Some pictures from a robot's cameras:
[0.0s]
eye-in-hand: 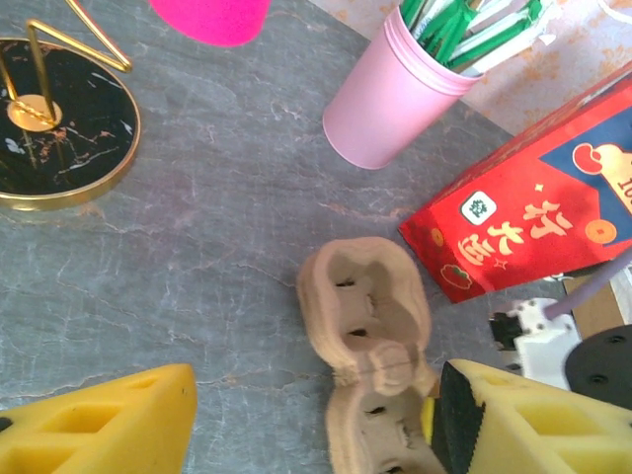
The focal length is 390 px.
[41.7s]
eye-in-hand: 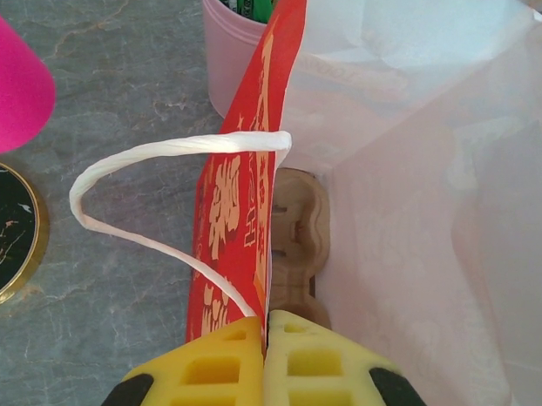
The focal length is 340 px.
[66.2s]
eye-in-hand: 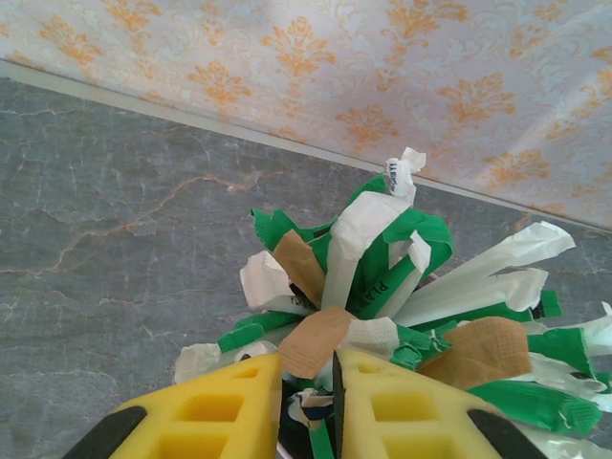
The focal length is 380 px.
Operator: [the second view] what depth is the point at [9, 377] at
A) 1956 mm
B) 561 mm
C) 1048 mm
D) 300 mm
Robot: D)
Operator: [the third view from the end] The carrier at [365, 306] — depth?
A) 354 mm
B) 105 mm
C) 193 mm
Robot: A)
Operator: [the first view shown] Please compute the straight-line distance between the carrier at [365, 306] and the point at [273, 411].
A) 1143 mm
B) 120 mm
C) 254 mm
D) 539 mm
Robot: B)
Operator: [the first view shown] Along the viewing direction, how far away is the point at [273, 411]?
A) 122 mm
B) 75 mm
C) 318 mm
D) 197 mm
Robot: C)
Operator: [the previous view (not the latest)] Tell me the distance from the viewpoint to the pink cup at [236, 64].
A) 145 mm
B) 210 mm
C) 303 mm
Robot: C)
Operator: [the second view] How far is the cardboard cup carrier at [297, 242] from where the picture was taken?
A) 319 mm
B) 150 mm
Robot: A)
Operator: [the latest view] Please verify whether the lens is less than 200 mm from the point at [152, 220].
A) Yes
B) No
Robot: B)
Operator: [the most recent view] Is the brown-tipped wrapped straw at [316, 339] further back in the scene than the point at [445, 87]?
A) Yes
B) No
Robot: B)
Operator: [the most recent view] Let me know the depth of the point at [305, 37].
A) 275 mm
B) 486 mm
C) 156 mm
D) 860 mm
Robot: A)
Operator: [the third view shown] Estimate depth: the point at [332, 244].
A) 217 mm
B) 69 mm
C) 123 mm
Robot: C)
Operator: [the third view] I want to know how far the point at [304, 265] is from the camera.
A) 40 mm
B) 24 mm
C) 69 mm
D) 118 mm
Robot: D)
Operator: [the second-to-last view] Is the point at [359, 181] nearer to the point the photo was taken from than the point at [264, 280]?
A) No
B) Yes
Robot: A)
